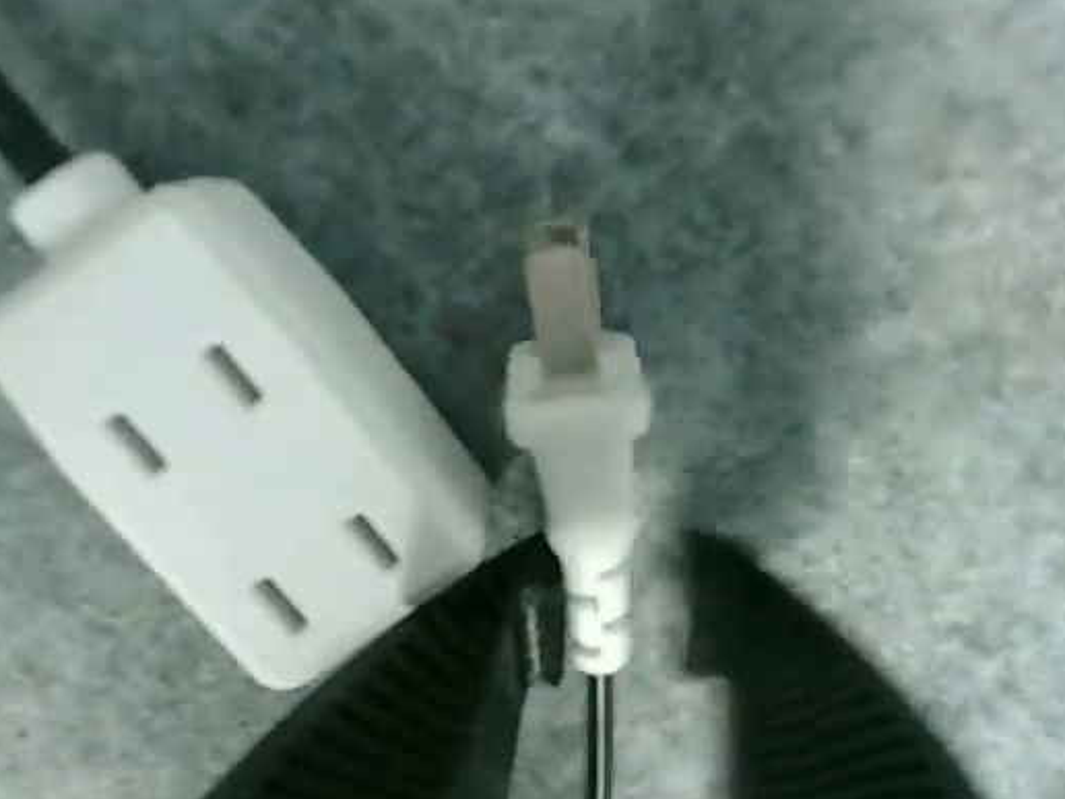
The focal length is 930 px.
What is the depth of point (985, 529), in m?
0.12
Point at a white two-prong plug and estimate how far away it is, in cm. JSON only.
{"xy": [578, 424], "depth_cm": 8.5}
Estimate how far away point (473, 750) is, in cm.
9.0
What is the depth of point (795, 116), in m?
0.10
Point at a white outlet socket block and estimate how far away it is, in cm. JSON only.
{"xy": [228, 424], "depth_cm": 9.1}
